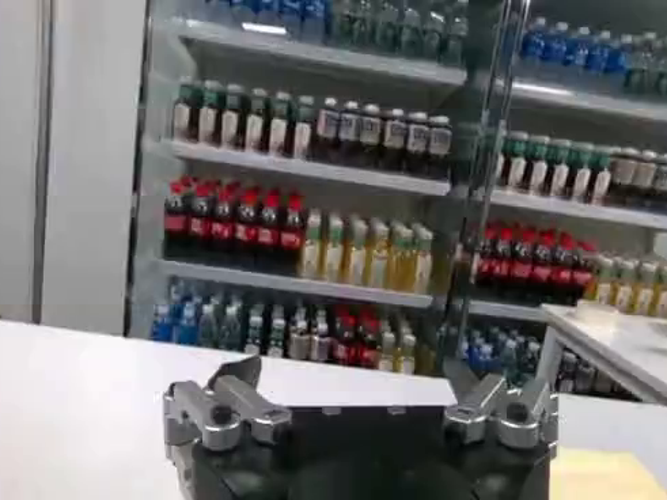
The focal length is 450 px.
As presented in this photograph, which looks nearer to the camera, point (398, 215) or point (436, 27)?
point (436, 27)

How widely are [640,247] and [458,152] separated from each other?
3.358 ft

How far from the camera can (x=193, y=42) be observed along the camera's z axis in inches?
55.92

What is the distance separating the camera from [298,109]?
139.6 centimetres

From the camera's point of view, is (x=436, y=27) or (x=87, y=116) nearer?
(x=436, y=27)

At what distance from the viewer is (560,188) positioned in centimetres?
147.7

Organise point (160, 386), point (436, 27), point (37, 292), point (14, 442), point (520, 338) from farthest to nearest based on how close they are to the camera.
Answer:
point (37, 292) → point (520, 338) → point (436, 27) → point (160, 386) → point (14, 442)

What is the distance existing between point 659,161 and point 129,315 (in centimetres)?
176.3

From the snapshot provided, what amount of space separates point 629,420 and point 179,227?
1.200m

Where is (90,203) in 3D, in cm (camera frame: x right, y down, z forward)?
(-105.7, -20.3, 193.1)

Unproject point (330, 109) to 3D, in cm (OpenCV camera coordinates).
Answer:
(-0.9, -43.8, 140.4)

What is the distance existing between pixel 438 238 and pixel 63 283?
5.378 feet

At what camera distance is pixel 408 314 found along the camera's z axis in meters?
1.635

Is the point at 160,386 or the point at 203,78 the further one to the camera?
the point at 203,78

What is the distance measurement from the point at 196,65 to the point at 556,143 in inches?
50.22

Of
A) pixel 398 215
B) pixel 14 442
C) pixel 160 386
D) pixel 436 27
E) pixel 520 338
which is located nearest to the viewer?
pixel 14 442

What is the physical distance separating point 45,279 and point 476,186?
6.065 ft

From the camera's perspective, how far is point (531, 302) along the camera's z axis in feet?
4.946

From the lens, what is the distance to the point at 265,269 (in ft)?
4.630

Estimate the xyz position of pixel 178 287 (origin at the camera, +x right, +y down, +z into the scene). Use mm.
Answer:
(-556, 134, 1602)

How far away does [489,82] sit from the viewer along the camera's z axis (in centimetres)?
125.5

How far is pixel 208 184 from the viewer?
152.5 centimetres

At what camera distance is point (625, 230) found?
181.5 centimetres
